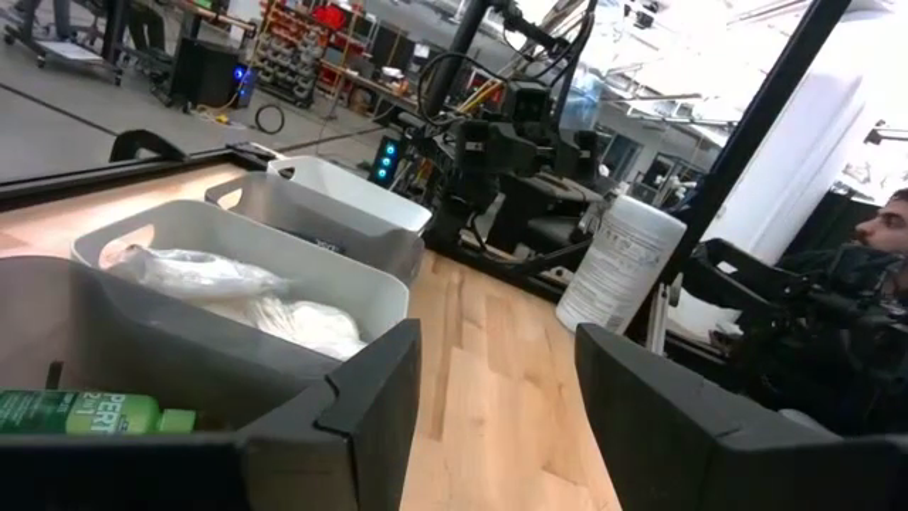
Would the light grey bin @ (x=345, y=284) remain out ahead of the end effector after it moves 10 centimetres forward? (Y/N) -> Y
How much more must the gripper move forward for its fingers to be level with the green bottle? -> 6.7 centimetres
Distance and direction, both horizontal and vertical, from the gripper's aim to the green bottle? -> left by 18.7 centimetres, then down by 7.6 centimetres
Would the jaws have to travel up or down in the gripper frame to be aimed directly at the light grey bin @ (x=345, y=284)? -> down
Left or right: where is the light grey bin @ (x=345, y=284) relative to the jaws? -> left
